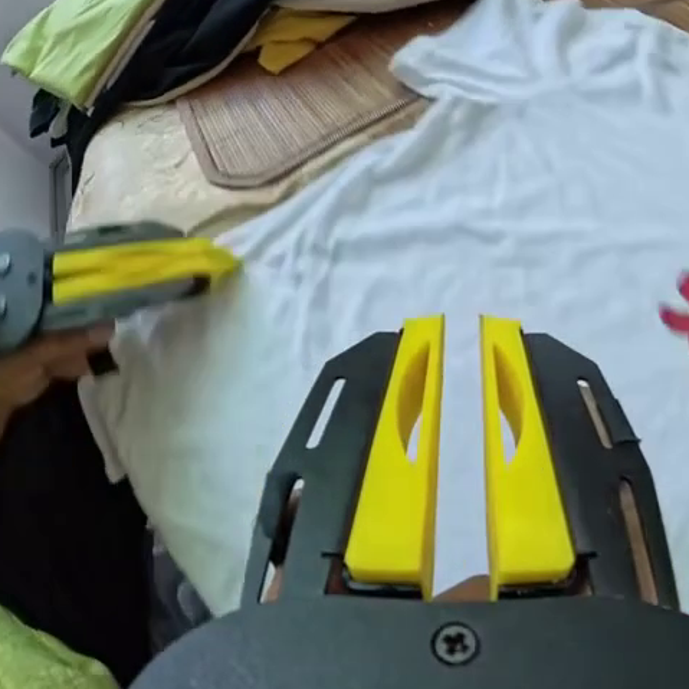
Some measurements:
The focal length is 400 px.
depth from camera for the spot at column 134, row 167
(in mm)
381mm
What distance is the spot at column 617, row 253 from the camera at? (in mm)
224mm
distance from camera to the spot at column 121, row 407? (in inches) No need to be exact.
12in
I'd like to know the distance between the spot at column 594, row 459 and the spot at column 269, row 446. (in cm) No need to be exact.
21cm
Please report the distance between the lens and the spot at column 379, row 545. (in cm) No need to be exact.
6cm
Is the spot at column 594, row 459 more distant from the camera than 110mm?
no
